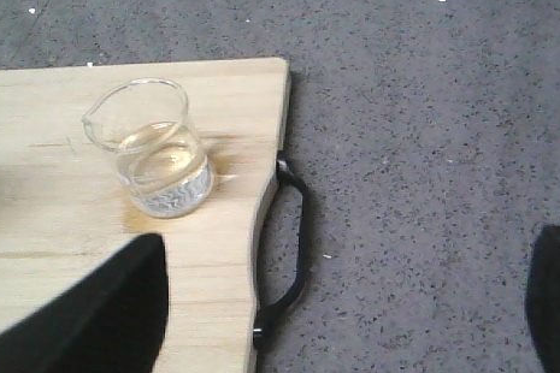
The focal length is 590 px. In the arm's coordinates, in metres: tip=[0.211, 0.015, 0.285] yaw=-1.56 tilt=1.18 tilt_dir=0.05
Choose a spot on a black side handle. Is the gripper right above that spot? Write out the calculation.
Black side handle: pixel (305, 226)
Spot straight below the gripper: below the picture
Gap right in the picture ≈ -0.045 m
Gap up in the picture ≈ 0.125 m
Picture right, in the arm's axes = (cos(yaw), sin(yaw)) = (cos(-1.56), sin(-1.56)) = (0.011, -1.000)
Picture up, in the arm's axes = (-sin(yaw), cos(yaw)) = (1.000, 0.011)
Move = gap right × picture right + gap up × picture up = -0.045 × (0.011, -1.000) + 0.125 × (1.000, 0.011) = (0.125, 0.046) m
New position = tip + move = (0.211, 0.015) + (0.125, 0.046) = (0.336, 0.061) m
Length of the move = √(0.125² + 0.046²) = 0.133 m
Lined up (within 0.02 m)? 0.133 ≥ 0.02, so no
